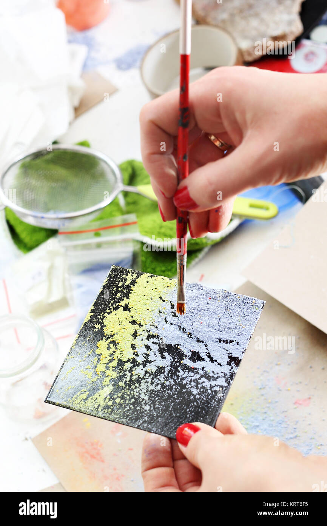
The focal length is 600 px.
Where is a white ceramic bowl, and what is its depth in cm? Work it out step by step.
Pixel: (200, 58)
Edges: (141, 73), (234, 41)
Apparent size = sqrt((234 - 141)^2 + (73 - 41)^2) = 98 px
True size ≈ 9.9 cm
Depth = focal length * true size / apparent size = 600 * 9.9 / 98 = 60.6 cm
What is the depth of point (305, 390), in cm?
46.0
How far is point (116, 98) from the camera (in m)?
0.660
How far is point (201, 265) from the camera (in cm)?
53.4
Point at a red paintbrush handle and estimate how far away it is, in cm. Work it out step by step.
Pixel: (182, 151)
Edges: (180, 253), (184, 55)
Apparent size = sqrt((184 - 180)^2 + (253 - 55)^2) = 198 px
True size ≈ 11.7 cm
Depth = focal length * true size / apparent size = 600 * 11.7 / 198 = 35.5 cm
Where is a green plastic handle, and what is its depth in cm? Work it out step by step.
Pixel: (238, 206)
Edges: (137, 189), (277, 212)
Apparent size = sqrt((277 - 137)^2 + (212 - 189)^2) = 142 px
True size ≈ 12.6 cm
Depth = focal length * true size / apparent size = 600 * 12.6 / 142 = 53.2 cm
